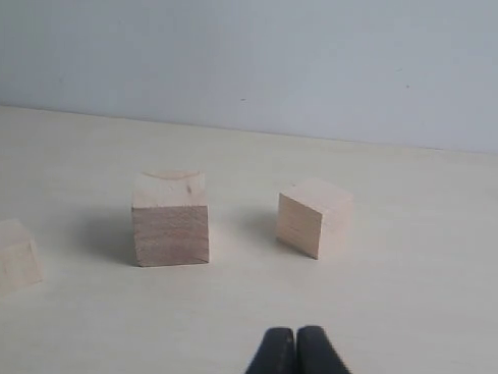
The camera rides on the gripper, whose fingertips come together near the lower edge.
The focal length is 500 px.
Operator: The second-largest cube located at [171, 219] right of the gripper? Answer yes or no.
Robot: No
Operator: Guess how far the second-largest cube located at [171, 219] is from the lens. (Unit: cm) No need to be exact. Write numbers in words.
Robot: Forty-one centimetres
